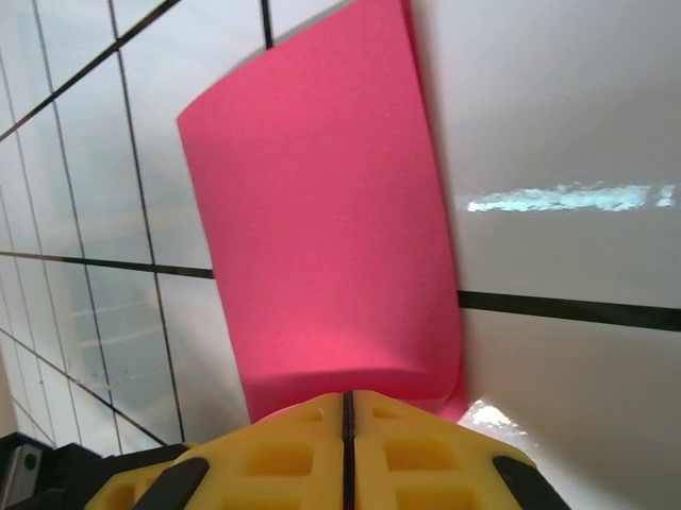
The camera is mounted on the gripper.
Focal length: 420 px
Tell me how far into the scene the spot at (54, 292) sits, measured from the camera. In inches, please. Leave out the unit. 12.8
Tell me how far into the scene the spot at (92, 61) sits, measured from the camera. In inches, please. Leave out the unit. 8.0
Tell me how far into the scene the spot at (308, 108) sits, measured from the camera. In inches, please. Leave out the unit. 4.3
